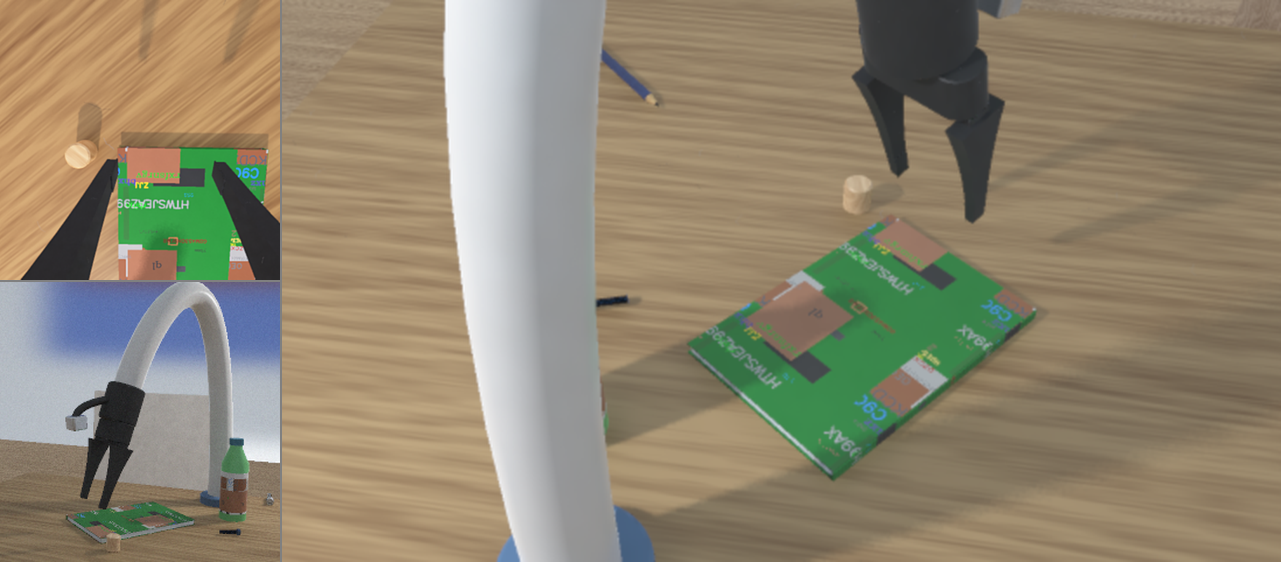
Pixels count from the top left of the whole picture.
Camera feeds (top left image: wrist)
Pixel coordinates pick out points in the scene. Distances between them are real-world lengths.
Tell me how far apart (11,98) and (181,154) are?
0.583 feet

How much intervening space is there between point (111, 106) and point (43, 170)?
9.8 cm

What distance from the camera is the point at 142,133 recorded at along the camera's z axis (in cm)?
19.5

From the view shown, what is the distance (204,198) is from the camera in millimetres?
190

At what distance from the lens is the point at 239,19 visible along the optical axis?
175mm

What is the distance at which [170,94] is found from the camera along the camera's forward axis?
18.8cm

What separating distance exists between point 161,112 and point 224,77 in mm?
70

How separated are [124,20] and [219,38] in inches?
3.60

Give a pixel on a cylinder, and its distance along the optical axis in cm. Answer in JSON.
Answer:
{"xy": [81, 154], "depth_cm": 17.6}

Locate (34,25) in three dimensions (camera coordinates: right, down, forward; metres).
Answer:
(-0.099, -0.108, 0.188)

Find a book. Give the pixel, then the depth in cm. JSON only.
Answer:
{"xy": [181, 213], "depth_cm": 19.3}

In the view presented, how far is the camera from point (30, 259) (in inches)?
8.76

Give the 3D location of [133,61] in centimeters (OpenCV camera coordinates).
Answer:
(-0.6, -7.5, 18.7)

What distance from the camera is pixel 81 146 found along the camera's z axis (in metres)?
0.17

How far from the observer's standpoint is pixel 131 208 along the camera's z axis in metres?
0.20

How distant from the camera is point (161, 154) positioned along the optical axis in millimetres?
187
